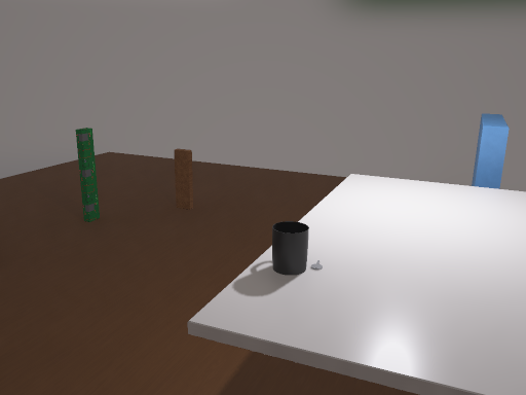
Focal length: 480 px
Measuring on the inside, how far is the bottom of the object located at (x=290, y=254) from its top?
0.102 m
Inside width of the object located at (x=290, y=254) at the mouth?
0.082 m
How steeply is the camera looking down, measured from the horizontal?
16°
